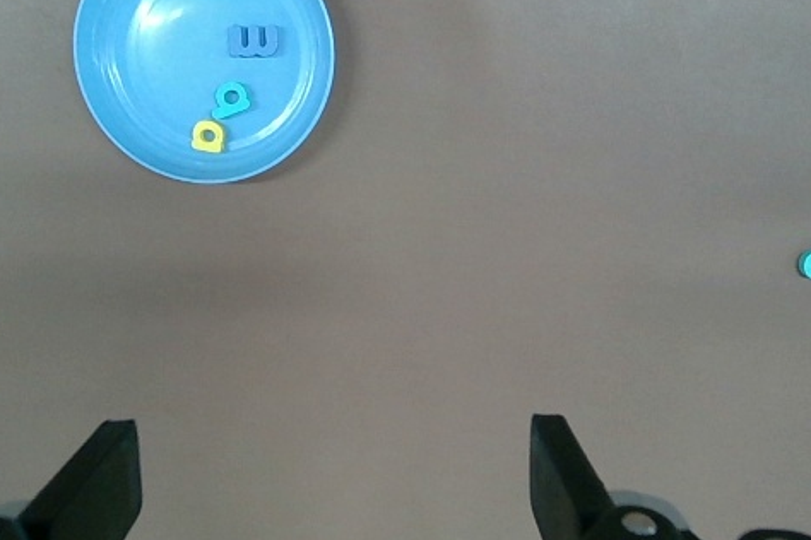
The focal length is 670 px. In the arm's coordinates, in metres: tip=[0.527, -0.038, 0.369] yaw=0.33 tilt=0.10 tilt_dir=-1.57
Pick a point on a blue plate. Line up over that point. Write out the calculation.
Blue plate: at (201, 19)
Where the gripper would land: (382, 171)
Offset right in the image ~ -0.138 m
Offset up in the image ~ 0.122 m
Image right, in the arm's axes = (cos(yaw), sin(yaw)) = (cos(0.33), sin(0.33)) = (0.946, 0.324)
Image up, in the arm's axes = (-sin(yaw), cos(yaw)) = (-0.324, 0.946)
Move = offset right * image right + offset up * image up = -0.138 * (0.946, 0.324) + 0.122 * (-0.324, 0.946) = (-0.170, 0.071) m
Goal = tip + move = (0.527, -0.038) + (-0.170, 0.071) = (0.357, 0.033) m
Distance to move = sqrt((-0.170)**2 + 0.071**2) = 0.184 m
Lined up before the move (within 0.02 m)? 0.184 >= 0.02, so no
